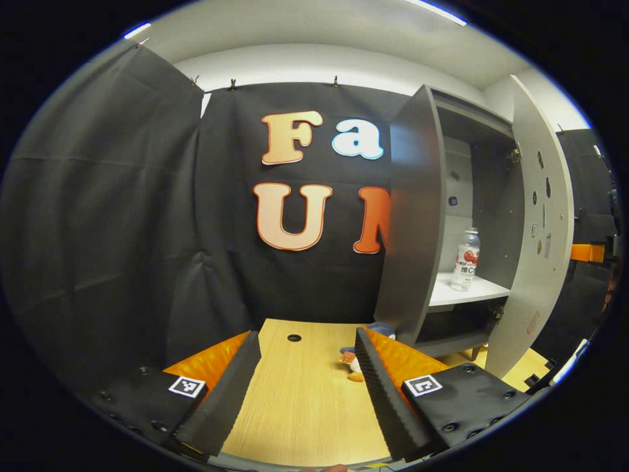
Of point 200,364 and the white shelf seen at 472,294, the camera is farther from the white shelf seen at 472,294.
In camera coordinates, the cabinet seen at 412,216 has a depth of 54 centimetres.
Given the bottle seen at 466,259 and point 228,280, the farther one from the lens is point 228,280.
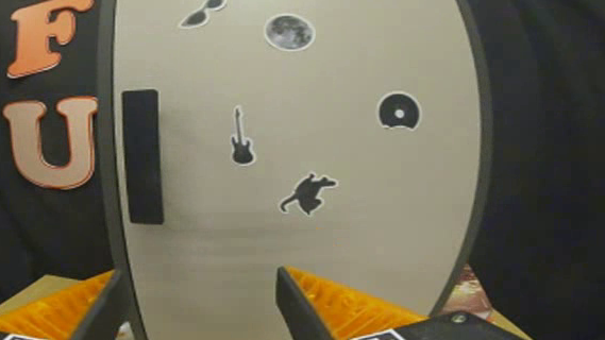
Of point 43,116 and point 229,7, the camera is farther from point 43,116.
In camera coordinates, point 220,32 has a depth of 22 centimetres.
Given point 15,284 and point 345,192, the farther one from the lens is point 15,284.
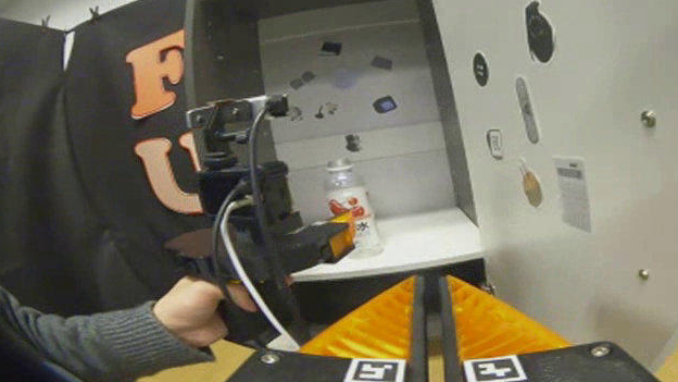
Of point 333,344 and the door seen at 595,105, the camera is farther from the door seen at 595,105.
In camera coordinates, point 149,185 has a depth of 105 centimetres.
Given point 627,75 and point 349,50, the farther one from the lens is point 349,50.
